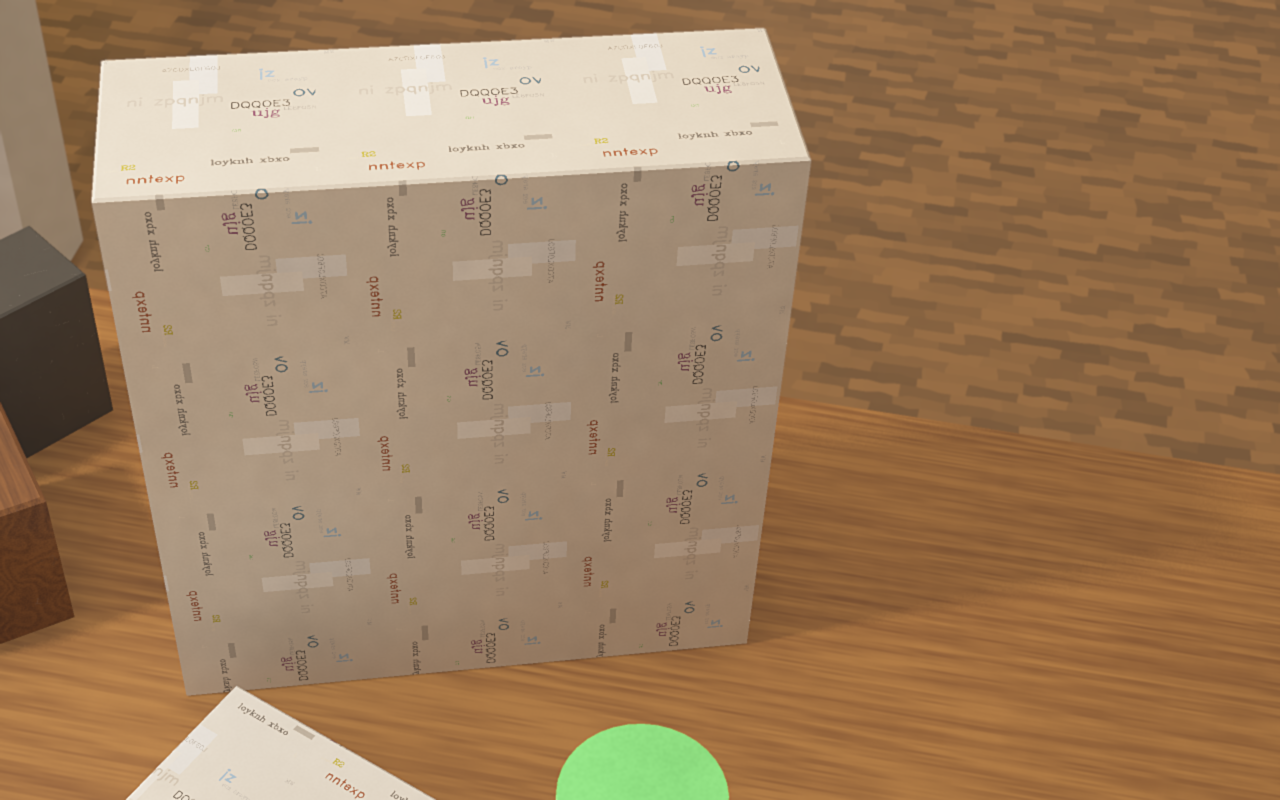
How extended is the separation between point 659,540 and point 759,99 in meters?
0.152

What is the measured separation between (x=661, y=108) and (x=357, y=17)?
2.038 m

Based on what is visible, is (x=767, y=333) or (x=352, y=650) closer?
(x=767, y=333)

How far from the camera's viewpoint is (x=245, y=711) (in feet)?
1.947

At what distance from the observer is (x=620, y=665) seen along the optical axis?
65.1cm

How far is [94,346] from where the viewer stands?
698mm

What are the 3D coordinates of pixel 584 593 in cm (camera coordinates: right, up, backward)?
(-1.8, -6.2, -62.8)

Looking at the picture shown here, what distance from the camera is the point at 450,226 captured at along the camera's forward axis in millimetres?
514

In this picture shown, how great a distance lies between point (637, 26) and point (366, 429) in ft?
6.579

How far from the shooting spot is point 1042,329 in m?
2.130

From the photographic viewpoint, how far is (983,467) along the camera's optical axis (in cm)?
72.3

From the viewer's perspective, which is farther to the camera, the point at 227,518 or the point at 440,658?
the point at 440,658

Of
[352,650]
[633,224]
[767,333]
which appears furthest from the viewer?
[352,650]

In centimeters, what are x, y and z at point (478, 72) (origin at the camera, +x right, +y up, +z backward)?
(-4.4, 8.9, -53.6)

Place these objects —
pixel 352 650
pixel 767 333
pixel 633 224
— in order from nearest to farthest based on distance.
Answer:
pixel 633 224 → pixel 767 333 → pixel 352 650

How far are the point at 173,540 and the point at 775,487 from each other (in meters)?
0.228

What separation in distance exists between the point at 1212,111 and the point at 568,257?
6.766 ft

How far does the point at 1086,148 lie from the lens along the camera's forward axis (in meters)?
2.365

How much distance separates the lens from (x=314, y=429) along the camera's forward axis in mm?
558

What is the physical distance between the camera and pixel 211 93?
524 millimetres

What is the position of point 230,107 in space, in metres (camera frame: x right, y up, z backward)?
(-0.108, 0.077, -0.520)

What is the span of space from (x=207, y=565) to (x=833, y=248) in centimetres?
167.1

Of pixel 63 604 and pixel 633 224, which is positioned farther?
pixel 63 604
